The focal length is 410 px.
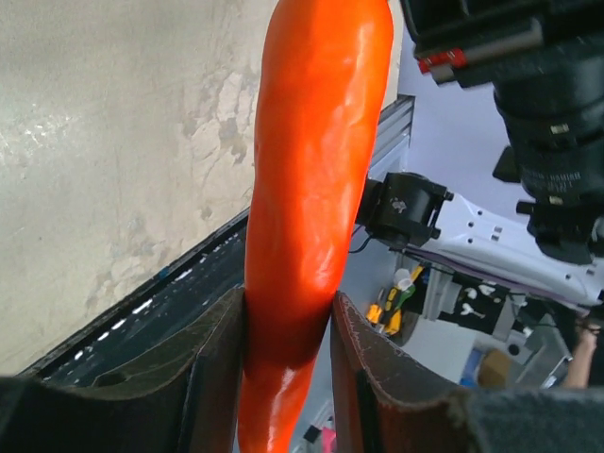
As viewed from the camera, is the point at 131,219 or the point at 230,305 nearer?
the point at 230,305

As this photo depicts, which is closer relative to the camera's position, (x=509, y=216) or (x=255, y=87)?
(x=255, y=87)

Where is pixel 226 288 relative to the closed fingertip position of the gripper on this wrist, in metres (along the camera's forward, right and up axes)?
(0.275, -0.073, -0.039)

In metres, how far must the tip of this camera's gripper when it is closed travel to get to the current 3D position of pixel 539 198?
0.177

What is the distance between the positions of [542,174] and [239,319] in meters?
0.187

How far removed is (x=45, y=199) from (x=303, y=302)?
0.199m

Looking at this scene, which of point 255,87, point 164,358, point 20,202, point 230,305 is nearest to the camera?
point 164,358

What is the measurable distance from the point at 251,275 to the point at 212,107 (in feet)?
0.799

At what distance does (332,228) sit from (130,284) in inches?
9.82

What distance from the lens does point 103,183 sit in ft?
0.906

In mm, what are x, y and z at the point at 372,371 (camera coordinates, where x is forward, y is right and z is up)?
(78, 13, -28)

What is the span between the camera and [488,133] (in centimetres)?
69.1

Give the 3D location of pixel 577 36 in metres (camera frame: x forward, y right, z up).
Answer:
(0.148, 0.102, 0.070)

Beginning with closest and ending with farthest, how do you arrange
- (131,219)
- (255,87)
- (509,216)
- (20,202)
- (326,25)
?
(326,25) < (20,202) < (131,219) < (255,87) < (509,216)

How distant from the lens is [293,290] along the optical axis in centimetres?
12.7

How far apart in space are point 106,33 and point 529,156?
0.840 ft

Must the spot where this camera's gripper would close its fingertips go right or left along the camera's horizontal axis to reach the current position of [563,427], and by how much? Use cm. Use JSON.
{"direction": "right", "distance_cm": 2.5}

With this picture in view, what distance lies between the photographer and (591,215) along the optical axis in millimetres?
238

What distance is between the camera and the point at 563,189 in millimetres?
222

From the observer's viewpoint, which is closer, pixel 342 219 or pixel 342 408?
pixel 342 408

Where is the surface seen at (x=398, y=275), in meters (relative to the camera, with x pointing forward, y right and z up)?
(0.953, 0.227, -0.114)

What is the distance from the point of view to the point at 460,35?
0.549ft

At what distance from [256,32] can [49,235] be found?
0.234 meters

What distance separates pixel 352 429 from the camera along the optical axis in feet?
0.099

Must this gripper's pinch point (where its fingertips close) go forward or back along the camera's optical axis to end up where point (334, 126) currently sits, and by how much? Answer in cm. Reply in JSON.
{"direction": "back", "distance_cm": 3.6}

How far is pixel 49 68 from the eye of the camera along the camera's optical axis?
228 millimetres

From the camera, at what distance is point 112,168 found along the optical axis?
0.913 ft
